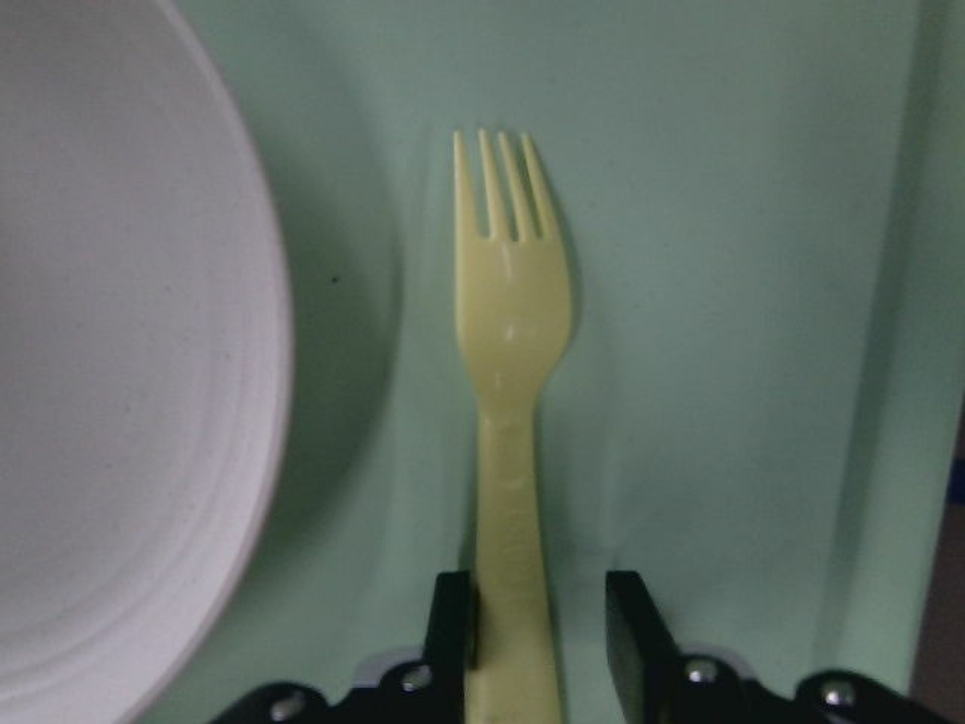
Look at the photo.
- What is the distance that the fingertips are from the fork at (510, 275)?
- 7.8 centimeters
